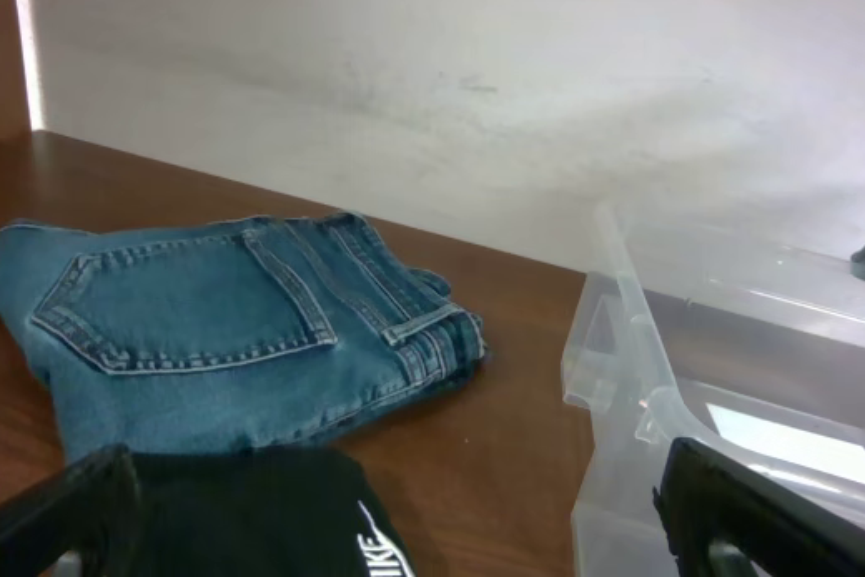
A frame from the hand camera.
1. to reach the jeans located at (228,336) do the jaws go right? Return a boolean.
false
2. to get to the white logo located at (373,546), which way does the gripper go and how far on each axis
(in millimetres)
left 14 mm; down 139 mm; forward 91 mm
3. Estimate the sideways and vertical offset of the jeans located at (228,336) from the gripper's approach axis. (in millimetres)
left 102 mm; down 94 mm
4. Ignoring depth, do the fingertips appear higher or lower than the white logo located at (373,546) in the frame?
higher
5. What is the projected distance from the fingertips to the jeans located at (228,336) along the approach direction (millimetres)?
194 mm
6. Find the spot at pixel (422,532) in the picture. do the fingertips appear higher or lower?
higher
